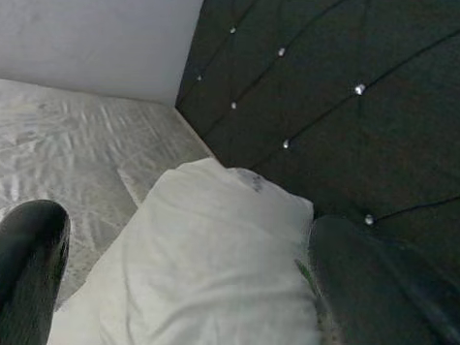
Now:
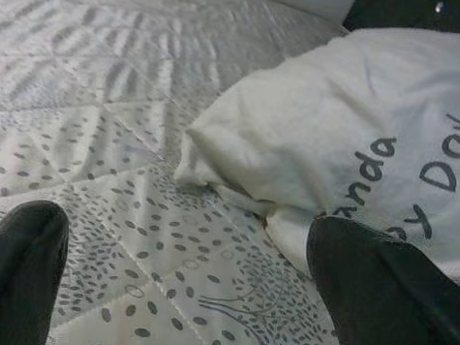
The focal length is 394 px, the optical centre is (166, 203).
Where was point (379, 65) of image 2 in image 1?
[137, 308]
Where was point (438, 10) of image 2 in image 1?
[232, 108]
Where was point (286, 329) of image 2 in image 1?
out of view
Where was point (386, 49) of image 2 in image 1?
[146, 281]
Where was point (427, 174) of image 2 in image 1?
out of view
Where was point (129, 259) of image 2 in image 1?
out of view
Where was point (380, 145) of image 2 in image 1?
out of view
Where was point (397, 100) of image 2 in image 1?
out of view
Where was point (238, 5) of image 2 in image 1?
[76, 121]
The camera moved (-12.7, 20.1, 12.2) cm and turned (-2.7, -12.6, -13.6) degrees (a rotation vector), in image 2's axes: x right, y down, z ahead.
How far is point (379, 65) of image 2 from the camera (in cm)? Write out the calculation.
In image 1: (137, 308)
Lens distortion: small
With the camera's turn undone = (137, 308) rotated by (2.7, 12.6, 13.6) degrees = (202, 289)
Disparity in y = 289 - 65 = 224 px
Pixels from centre = 289 - 203 = 86 px
Depth = (focal length * move down - pixels from centre * move ahead) / disparity = (394 * 20.1 - 86 * 12.2) / 224 = (7919.4 - 1049.2) / 224 = 6870.2 / 224 = 30.7 cm
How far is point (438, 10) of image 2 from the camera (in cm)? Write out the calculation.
In image 1: (232, 108)
Lens distortion: small
With the camera's turn undone = (232, 108) rotated by (2.7, 12.6, 13.6) degrees = (352, 111)
Disparity in y = 111 - 10 = 101 px
Pixels from centre = 111 - 203 = -92 px
Depth = (focal length * move down - pixels from centre * move ahead) / disparity = (394 * 20.1 - (-92) * 12.2) / 101 = (7919.4 - (-1122.4)) / 101 = 9041.8 / 101 = 89.5 cm
